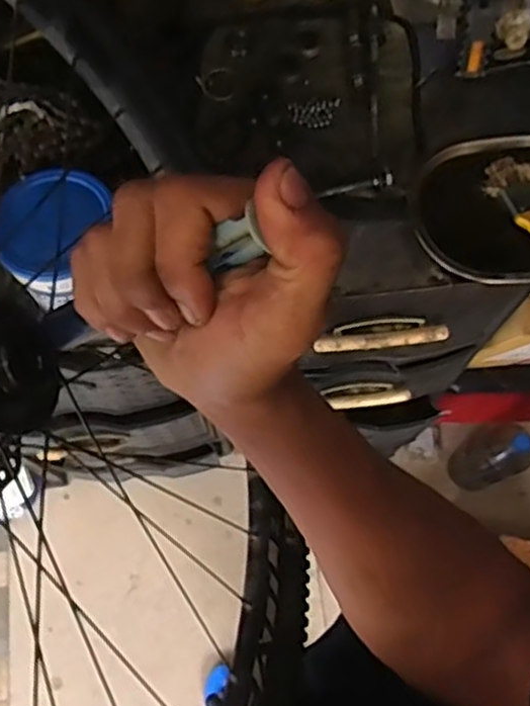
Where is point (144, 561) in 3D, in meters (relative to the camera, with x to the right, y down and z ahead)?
(-0.235, 0.403, 1.374)

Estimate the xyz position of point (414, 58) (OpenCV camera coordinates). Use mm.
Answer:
(155, -307, 732)

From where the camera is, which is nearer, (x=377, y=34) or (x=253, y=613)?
(x=253, y=613)

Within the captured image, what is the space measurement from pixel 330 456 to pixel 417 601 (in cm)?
9.7

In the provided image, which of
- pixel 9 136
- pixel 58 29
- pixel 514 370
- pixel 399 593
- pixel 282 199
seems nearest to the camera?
pixel 282 199

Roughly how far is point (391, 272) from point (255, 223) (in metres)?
0.45

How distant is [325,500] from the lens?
33.3 cm

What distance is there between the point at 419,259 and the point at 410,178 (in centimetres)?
8.0

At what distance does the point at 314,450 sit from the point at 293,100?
0.50 meters

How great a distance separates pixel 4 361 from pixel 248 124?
17.84 inches

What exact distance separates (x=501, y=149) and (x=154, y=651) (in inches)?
43.27

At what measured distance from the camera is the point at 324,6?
2.452ft

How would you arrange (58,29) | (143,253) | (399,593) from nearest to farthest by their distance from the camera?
(143,253) < (399,593) < (58,29)

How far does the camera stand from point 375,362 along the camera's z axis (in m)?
0.88

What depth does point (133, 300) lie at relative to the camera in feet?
0.85

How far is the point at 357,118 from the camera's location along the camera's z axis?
27.70 inches

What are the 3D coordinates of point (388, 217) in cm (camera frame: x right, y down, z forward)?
(11.8, -13.0, 67.5)

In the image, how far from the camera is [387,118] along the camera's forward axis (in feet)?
2.31

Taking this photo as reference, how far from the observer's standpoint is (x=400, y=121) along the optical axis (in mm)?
703

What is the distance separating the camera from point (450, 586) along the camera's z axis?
0.36 m

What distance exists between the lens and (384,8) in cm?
74.3

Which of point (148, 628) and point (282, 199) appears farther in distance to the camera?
point (148, 628)

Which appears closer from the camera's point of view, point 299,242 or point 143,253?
point 299,242
